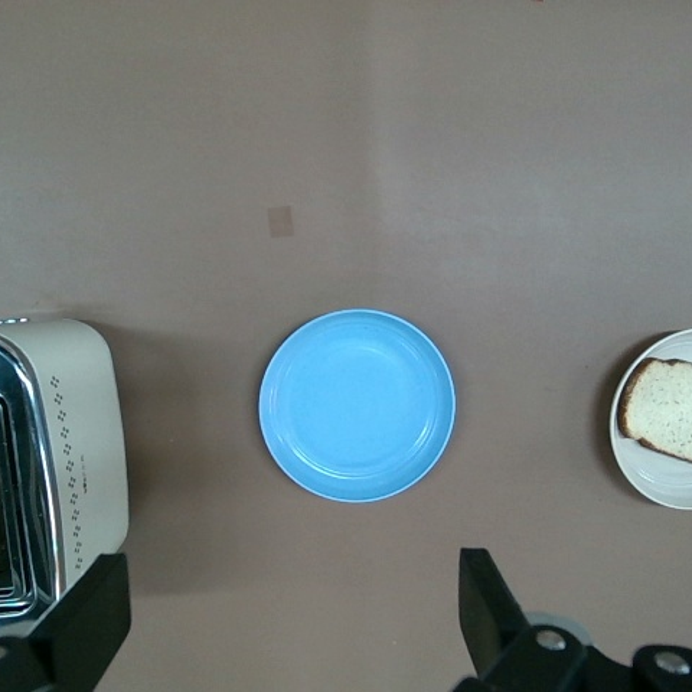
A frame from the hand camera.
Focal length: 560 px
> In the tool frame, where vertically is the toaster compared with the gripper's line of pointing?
up by 9 millimetres
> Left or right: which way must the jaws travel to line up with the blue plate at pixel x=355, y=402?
right
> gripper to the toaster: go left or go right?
left
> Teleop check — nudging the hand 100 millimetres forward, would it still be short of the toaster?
yep
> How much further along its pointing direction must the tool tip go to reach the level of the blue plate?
around 416 millimetres
